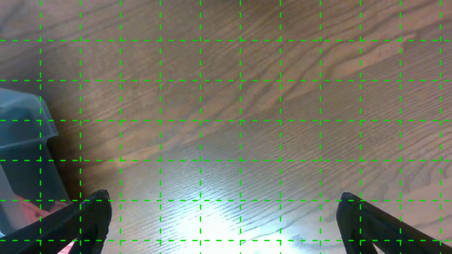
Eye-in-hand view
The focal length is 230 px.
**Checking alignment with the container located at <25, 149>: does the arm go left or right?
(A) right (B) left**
(B)

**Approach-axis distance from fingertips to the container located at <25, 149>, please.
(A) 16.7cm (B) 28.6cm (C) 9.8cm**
(A)

